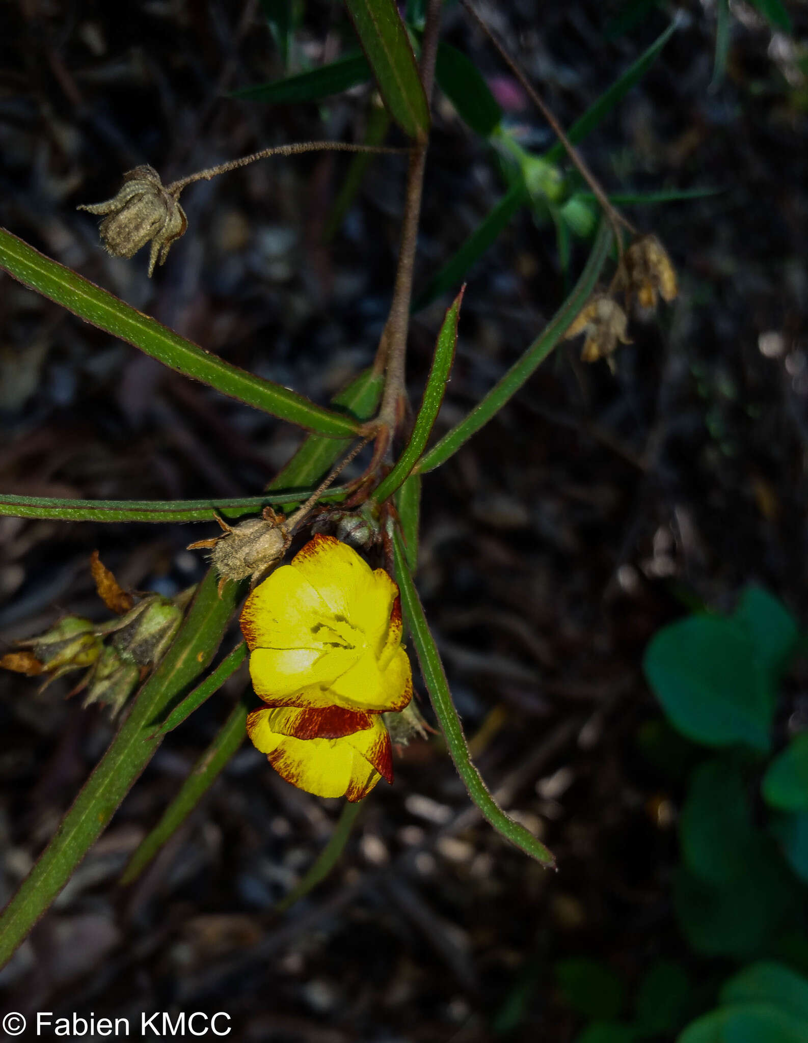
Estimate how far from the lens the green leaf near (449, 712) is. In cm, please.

11.3 centimeters

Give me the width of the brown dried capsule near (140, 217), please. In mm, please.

11 millimeters

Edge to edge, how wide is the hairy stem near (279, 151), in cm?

0.1 centimeters

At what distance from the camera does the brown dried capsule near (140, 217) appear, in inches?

4.7 inches

